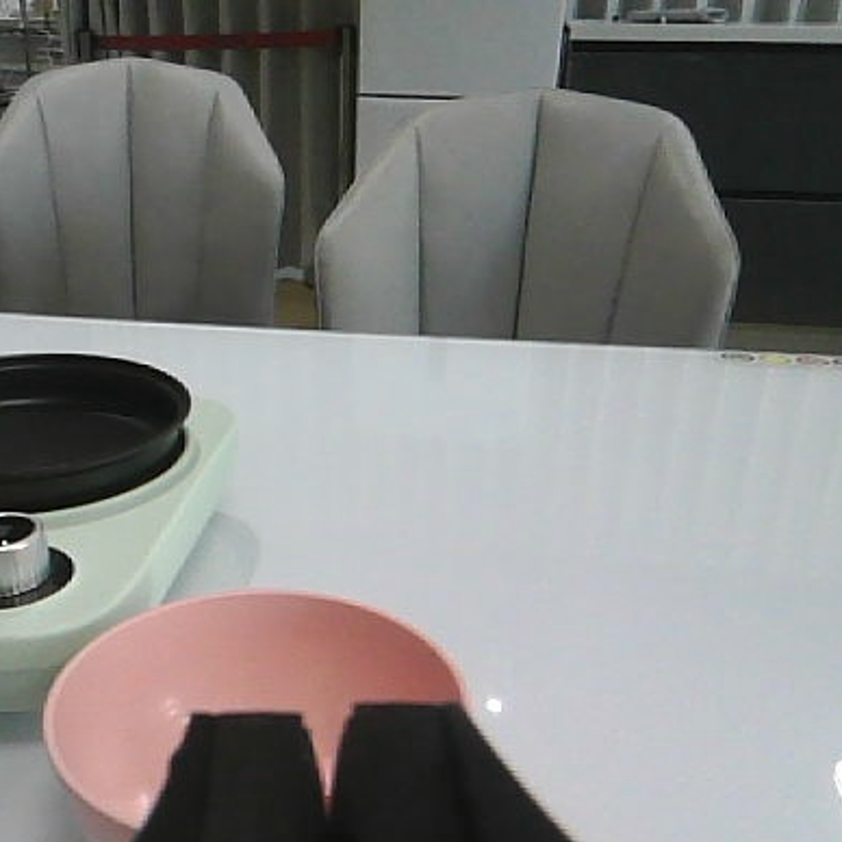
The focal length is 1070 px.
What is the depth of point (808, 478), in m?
0.636
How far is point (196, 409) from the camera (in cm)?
56.7
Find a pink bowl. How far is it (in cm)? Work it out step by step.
Location: (311, 656)
Opposite edges: (54, 762), (421, 634)
Size in pixels = √((421 − 54)² + (762 − 634)²) = 389 px
Real size ≈ 13.0 cm
Depth = focal length × real size / size in pixels = 1070 × 13.0 / 389 = 35.8 cm
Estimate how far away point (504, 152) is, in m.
1.291
